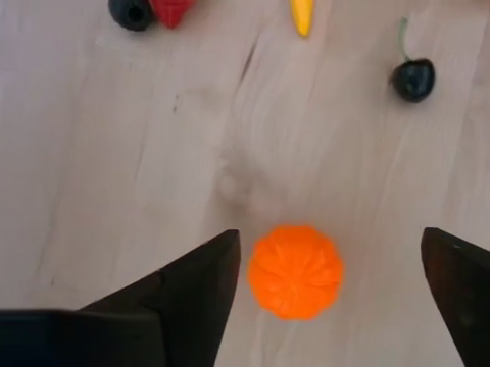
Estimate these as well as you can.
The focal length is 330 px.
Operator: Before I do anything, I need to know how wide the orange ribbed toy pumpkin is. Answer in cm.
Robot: 5.0 centimeters
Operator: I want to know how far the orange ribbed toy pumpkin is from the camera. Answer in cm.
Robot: 17.2 centimeters
